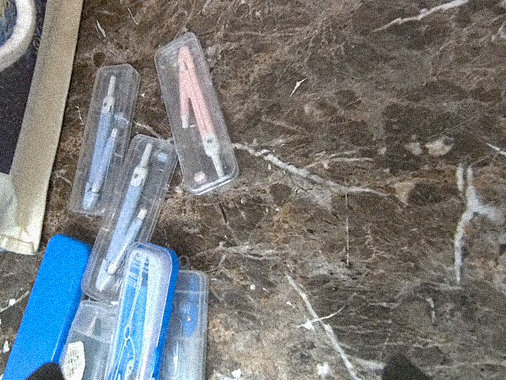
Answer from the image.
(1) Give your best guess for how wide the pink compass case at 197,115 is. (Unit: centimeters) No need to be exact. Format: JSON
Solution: {"result_cm": 5}
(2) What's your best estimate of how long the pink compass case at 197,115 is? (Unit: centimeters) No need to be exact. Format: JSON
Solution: {"result_cm": 14}
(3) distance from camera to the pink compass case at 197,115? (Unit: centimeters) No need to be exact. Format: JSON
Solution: {"result_cm": 28}
